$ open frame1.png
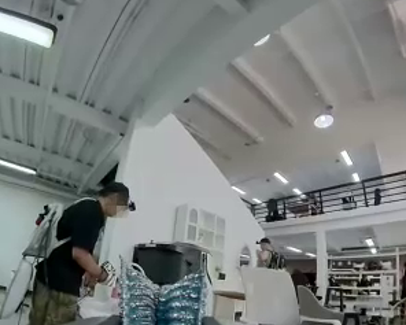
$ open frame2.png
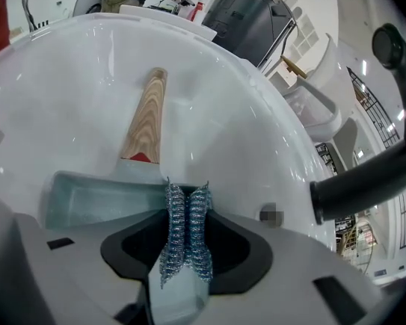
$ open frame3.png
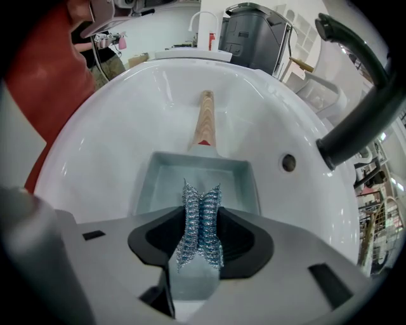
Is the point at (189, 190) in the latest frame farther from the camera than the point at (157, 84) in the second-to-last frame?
No.

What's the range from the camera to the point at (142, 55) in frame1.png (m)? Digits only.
1.84

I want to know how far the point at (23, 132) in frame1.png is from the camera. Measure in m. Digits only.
2.69

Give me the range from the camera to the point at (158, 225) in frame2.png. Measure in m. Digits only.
0.07

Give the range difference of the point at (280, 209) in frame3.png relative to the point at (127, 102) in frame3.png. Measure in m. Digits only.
-0.04

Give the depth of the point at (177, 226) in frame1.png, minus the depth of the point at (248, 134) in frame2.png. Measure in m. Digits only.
2.94

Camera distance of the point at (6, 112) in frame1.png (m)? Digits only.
2.24

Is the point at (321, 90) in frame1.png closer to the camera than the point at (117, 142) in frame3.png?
No.

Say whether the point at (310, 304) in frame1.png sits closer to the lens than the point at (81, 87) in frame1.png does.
Yes.

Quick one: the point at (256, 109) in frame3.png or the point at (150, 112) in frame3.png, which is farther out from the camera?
point at (150, 112) in frame3.png

